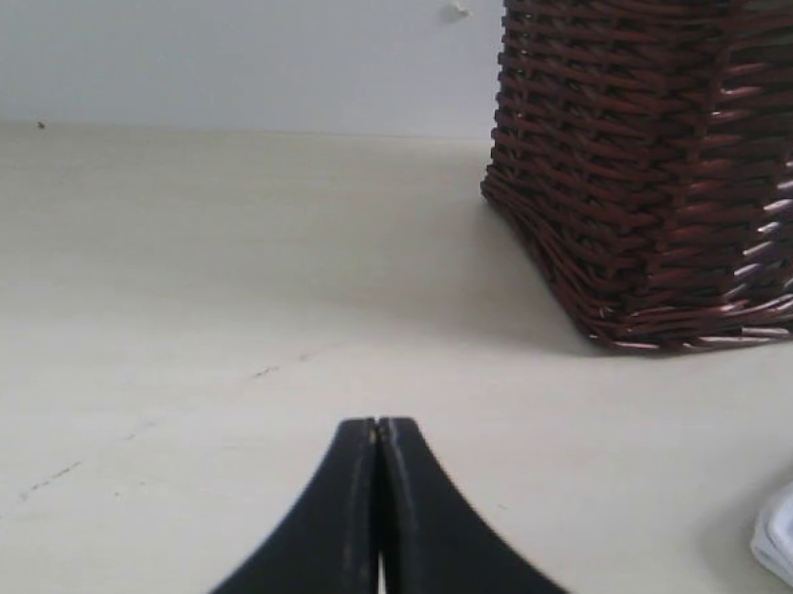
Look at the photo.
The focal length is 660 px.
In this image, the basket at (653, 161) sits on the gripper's right.
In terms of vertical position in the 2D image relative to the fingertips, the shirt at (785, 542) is further down.
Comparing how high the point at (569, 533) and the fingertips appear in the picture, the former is lower.
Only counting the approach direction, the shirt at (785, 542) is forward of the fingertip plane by 14.7 centimeters.
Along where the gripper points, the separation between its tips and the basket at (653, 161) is 25.3 centimeters.
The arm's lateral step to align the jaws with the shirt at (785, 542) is 19.1 centimeters to the right.
